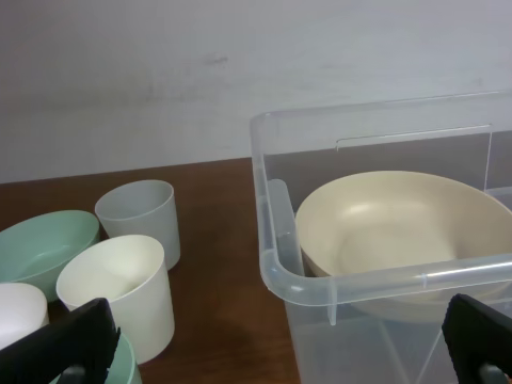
jaw tip to the container at column 501, row 140 distance: 435 mm
jaw tip to the cup at column 115, row 272 distance: 246 mm
